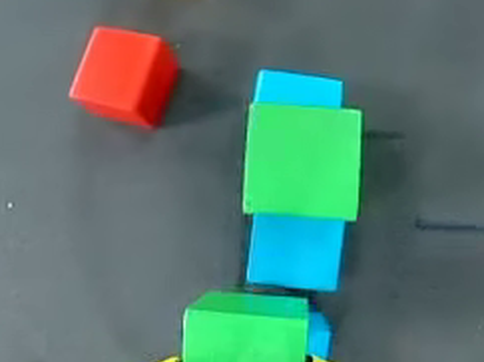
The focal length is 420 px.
Question: What gripper opening do I need for the green cube at <299, 146>?
A) 3 cm
B) 19 cm
C) 6 cm
D) 10 cm
Answer: A)

Question: If you measured straight from the green cube at <299, 146> to the blue cube at <295, 253> with a ruler, what would you get? No need to be exact.
Answer: 4 cm.

Question: Depth estimate for the green cube at <299, 146>, please.
A) 18 cm
B) 7 cm
C) 11 cm
D) 4 cm
Answer: C)

Question: Estimate depth: the blue cube at <295, 253>.
A) 14 cm
B) 30 cm
Answer: A)

